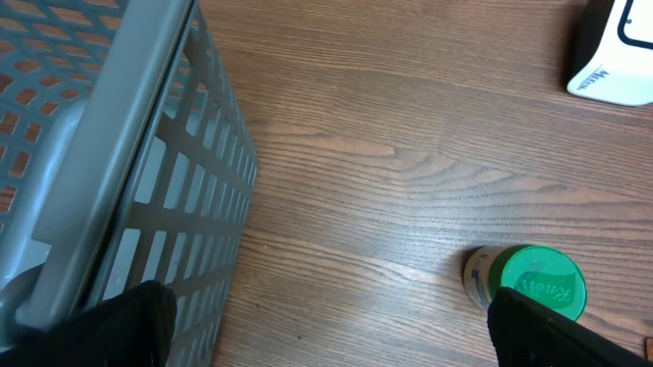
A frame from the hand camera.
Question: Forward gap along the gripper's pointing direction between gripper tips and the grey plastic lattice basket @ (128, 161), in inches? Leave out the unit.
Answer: 0.3

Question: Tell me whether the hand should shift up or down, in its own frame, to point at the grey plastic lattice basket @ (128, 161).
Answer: up

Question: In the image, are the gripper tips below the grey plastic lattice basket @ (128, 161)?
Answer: yes

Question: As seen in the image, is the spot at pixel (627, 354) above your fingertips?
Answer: no

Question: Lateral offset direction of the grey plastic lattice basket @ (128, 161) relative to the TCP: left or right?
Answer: left

